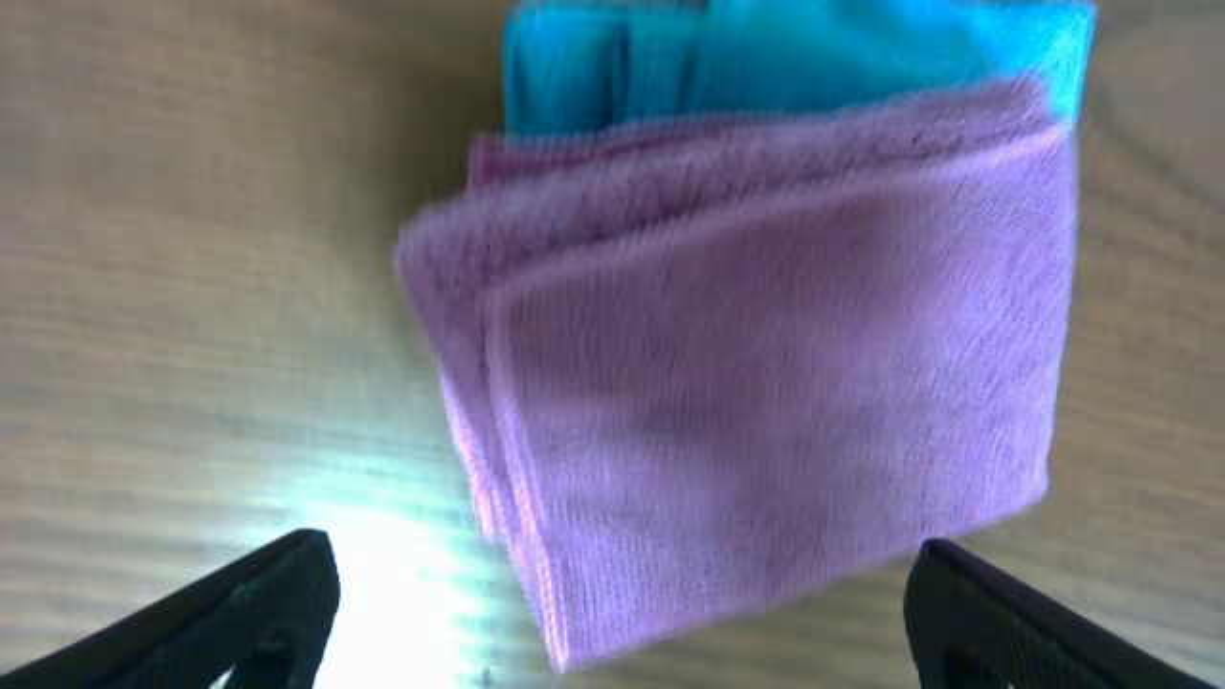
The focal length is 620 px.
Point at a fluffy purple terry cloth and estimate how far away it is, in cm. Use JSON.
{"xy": [741, 312], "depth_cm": 13.5}
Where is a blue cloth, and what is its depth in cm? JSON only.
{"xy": [609, 66], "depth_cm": 14.9}
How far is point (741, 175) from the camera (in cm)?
12.9
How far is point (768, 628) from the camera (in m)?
0.209
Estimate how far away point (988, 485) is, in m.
0.156
